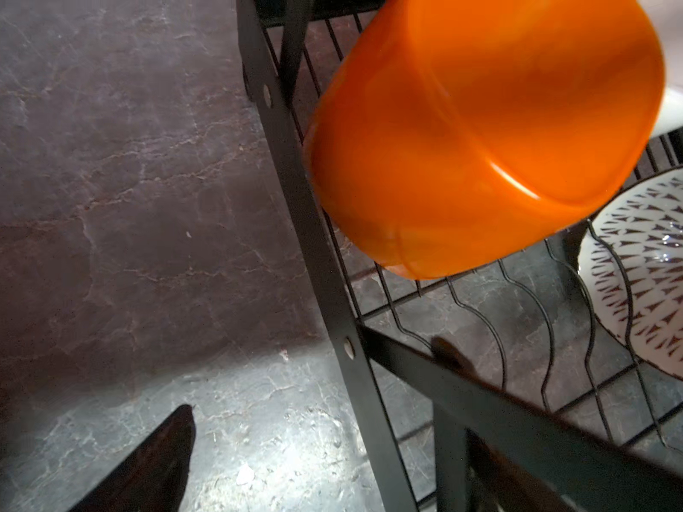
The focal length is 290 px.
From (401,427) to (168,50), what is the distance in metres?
0.241

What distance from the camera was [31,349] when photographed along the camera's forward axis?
12.4 centimetres

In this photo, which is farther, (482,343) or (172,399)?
(482,343)

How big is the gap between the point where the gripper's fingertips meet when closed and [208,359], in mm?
80

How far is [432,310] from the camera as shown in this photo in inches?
7.25

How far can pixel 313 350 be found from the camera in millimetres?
162

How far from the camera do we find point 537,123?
7.9 centimetres

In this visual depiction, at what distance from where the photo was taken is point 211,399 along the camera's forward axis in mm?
145

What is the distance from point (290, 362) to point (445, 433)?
97 millimetres

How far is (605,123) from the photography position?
0.085m

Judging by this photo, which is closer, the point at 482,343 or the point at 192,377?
the point at 192,377

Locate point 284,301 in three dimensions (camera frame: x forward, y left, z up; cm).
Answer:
(16.0, 3.2, -2.4)

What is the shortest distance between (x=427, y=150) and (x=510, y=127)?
0.80 inches

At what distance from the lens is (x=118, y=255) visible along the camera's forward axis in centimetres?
13.8

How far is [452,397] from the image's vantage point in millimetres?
68

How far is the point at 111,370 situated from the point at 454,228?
0.542 feet

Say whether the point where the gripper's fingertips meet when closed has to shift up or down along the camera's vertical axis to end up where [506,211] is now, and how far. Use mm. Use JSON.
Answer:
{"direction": "up", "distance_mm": 62}

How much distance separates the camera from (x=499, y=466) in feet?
0.231

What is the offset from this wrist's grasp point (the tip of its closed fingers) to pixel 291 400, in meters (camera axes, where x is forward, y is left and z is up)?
(0.062, 0.019, -0.023)

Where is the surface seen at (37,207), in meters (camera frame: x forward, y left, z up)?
(0.130, 0.150, 0.022)

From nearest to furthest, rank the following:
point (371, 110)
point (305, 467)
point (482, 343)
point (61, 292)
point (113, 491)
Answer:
point (113, 491), point (371, 110), point (61, 292), point (305, 467), point (482, 343)

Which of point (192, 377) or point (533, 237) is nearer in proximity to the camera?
point (533, 237)

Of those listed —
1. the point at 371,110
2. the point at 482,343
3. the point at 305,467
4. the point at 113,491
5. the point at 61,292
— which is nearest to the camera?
the point at 113,491

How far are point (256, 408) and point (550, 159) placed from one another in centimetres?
15.8

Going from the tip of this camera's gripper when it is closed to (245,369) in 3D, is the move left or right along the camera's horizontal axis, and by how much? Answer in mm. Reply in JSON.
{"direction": "left", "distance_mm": 43}

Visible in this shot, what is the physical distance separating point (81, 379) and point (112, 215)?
0.076 metres

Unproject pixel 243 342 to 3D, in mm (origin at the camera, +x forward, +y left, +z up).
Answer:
(152, 53, -44)
